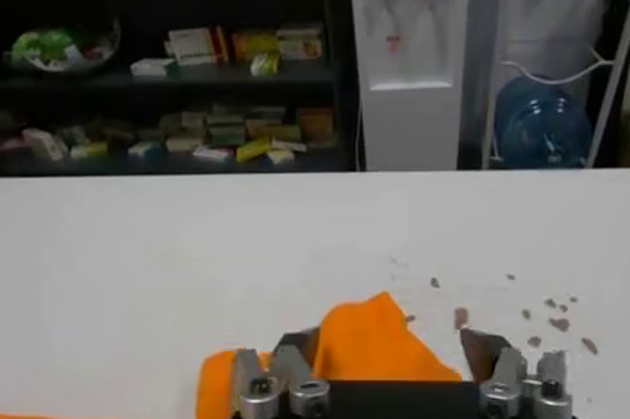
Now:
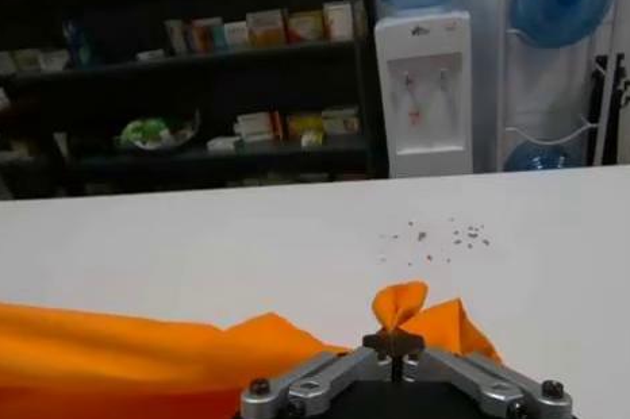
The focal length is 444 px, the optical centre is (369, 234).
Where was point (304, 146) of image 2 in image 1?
[255, 75]
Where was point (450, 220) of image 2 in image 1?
[509, 285]
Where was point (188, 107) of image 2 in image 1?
[103, 14]
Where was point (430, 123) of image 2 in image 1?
[413, 52]
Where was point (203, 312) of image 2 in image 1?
out of view
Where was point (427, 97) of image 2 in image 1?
[411, 17]
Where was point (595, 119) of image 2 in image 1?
[610, 55]
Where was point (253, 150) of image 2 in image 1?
[191, 77]
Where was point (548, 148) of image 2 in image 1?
[548, 87]
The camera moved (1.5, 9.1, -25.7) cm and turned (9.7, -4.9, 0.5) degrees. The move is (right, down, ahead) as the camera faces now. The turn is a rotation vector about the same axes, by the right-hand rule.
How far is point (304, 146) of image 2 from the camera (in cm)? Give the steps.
Same point in image 1: (255, 75)
Lens distortion: small
Corrected for the turn = (255, 75) rotated by (-9.7, 4.9, -0.5) degrees = (298, 158)
Disparity in y = 158 - 146 = 12 px
Pixels from centre = 158 - 234 = -76 px
Depth = (focal length × move down - pixels from centre × move ahead) / disparity = (444 × 9.1 - (-76) × (-25.7)) / 12 = (4040.4 - 1953.2) / 12 = 2087.2 / 12 = 173.9 cm
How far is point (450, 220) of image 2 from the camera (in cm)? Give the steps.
Same point in image 1: (509, 285)
Lens distortion: small
Corrected for the turn = (509, 285) rotated by (-9.7, 4.9, -0.5) degrees = (559, 365)
Disparity in y = 365 - 220 = 145 px
Pixels from centre = 365 - 234 = 131 px
Depth = (focal length × move down - pixels from centre × move ahead) / disparity = (444 × 9.1 - 131 × (-25.7)) / 145 = (4040.4 - (-3366.7)) / 145 = 7407.1 / 145 = 51.1 cm
